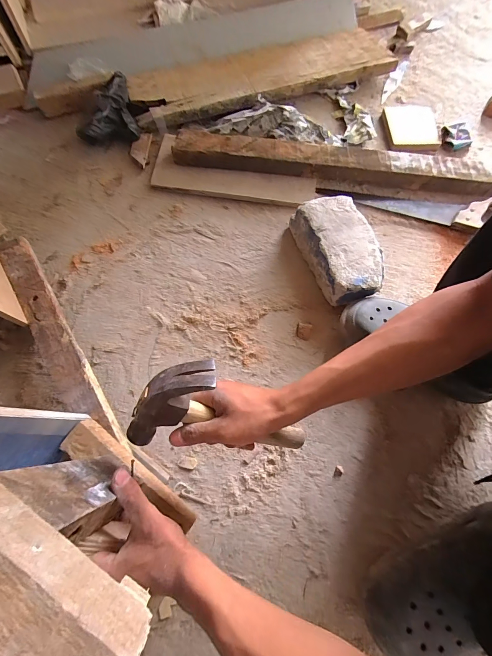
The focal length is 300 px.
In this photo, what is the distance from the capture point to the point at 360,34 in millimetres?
793

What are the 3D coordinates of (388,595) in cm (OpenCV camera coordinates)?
(17.7, 33.3, 36.9)

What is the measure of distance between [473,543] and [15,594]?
502 millimetres

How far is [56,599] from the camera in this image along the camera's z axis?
5.42 inches

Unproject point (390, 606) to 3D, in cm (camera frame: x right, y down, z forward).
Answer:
(17.6, 33.9, 36.1)

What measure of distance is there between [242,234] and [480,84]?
0.81 meters

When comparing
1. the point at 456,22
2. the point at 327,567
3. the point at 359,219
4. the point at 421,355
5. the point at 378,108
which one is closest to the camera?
the point at 421,355

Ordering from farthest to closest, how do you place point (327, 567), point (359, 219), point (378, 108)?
point (378, 108), point (359, 219), point (327, 567)

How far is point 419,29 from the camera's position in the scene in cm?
85.8

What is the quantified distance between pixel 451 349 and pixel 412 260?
361mm

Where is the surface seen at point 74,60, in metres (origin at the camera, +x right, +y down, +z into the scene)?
(-0.397, -0.620, 0.686)

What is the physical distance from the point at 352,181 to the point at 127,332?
559 mm

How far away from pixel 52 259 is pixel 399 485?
73.3 centimetres

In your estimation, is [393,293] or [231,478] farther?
[393,293]

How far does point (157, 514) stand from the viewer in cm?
30.0

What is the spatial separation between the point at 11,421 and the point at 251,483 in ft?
1.07

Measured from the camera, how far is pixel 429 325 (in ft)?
0.98

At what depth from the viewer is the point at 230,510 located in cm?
44.6

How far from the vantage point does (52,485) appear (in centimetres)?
22.8

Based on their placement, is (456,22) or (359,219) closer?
(359,219)

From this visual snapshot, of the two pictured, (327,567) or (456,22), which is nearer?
(327,567)

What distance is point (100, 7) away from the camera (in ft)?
2.48

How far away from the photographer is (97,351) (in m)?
0.52
